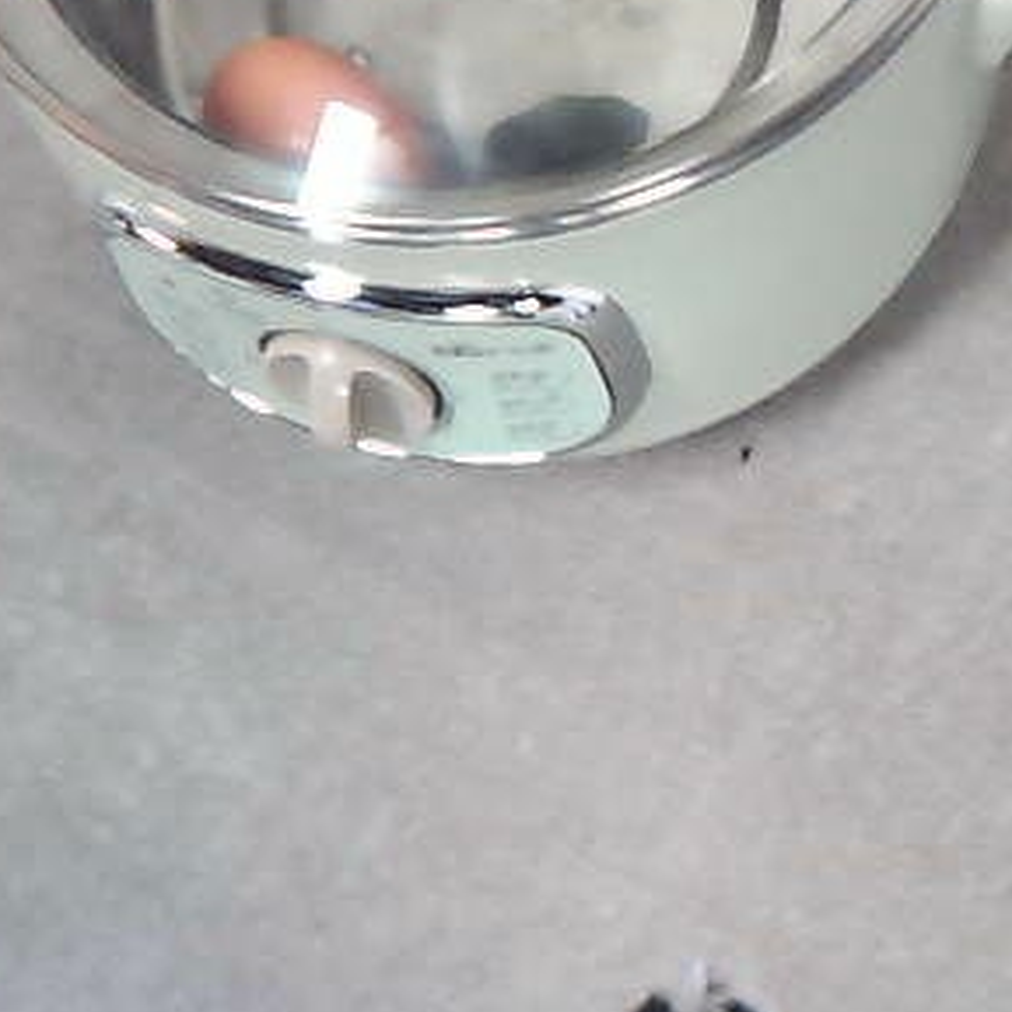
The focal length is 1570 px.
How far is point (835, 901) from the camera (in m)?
0.408
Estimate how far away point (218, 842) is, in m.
0.418
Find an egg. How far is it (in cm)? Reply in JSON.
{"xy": [278, 92], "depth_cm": 37.2}
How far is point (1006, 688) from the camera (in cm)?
41.6
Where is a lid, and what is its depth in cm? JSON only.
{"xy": [355, 64], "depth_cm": 38.6}
